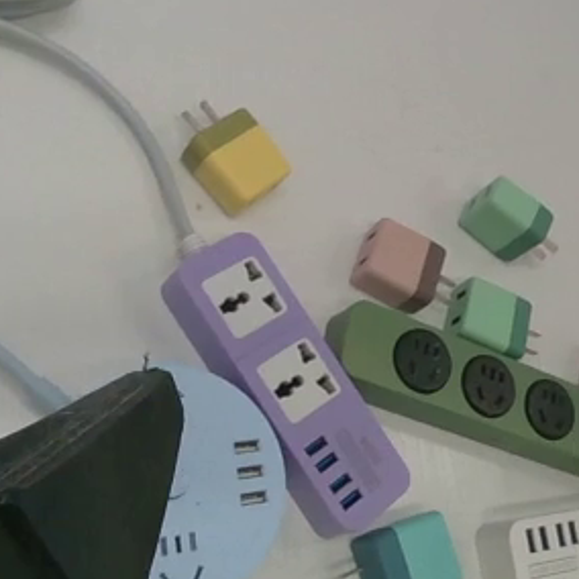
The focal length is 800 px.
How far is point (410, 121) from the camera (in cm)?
53.3
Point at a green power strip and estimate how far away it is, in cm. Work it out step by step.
Location: (416, 372)
Opposite edges: (448, 429), (477, 346)
Apparent size = √((477 − 448)² + (429 − 346)²) = 88 px
True size ≈ 5.0 cm
Distance = focal length × true size ÷ apparent size = 800 × 5.0 ÷ 88 = 45.5 cm
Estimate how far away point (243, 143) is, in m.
0.430
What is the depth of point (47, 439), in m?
0.105
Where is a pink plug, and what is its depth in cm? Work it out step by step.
Location: (398, 266)
Opposite edges: (361, 248), (438, 286)
Apparent size = √((438 − 361)² + (286 − 248)²) = 86 px
True size ≈ 5.0 cm
Distance = focal length × true size ÷ apparent size = 800 × 5.0 ÷ 86 = 46.5 cm
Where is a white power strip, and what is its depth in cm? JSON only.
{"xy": [543, 561], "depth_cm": 43.6}
